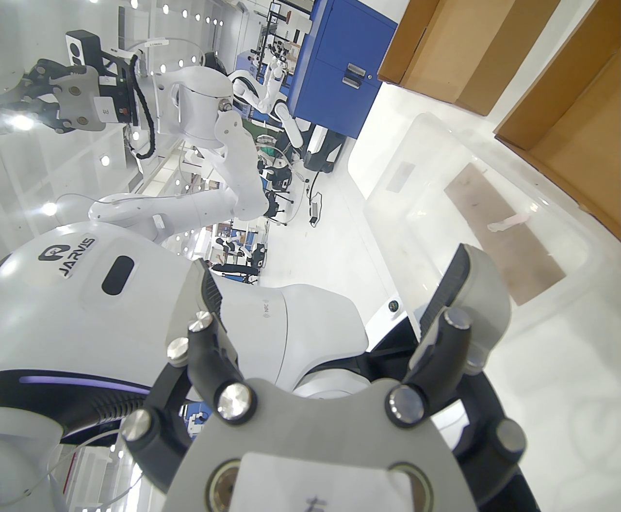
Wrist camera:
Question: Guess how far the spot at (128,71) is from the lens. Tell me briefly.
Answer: 25.5 centimeters, roughly.

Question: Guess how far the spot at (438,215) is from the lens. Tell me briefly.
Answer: 40.3 centimeters, roughly.

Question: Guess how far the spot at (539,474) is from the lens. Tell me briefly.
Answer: 21.4 centimeters, roughly.

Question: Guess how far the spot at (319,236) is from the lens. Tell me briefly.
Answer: 230.7 centimeters, roughly.

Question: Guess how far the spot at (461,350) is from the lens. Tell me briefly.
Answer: 6.6 centimeters, roughly.

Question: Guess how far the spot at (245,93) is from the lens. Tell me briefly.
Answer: 172.4 centimeters, roughly.

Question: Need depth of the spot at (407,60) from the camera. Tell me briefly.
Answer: About 54.1 centimeters.

